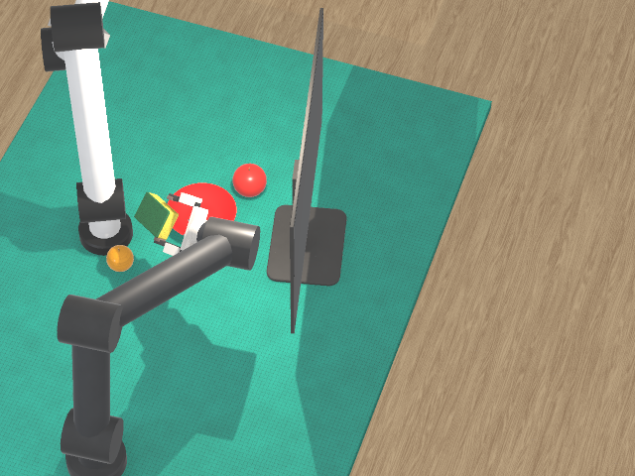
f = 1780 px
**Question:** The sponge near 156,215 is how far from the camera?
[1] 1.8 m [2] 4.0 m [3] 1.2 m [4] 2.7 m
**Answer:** 2

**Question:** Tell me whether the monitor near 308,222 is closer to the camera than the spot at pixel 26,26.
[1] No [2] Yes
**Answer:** 2

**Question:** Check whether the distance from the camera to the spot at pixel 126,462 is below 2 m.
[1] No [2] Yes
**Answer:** 1

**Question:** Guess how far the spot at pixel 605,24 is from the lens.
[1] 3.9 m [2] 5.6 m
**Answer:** 2

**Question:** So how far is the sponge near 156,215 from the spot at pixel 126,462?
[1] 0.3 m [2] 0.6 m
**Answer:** 2

